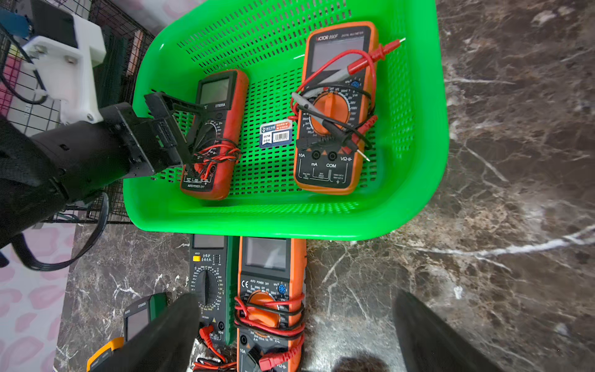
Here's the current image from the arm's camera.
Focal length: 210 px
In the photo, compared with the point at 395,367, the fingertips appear higher.
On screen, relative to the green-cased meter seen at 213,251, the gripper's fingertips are lower.
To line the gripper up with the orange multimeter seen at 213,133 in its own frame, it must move 1.6 cm up.
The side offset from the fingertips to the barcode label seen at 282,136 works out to 2.0 cm to the left.
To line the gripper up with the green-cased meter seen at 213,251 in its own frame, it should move 11.8 cm to the left and 12.3 cm down.
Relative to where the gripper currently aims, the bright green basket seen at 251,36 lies 6.4 cm to the left and 13.3 cm up.
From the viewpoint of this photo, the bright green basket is 29.2 cm away.
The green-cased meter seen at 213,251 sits 23.7 cm from the gripper's fingertips.
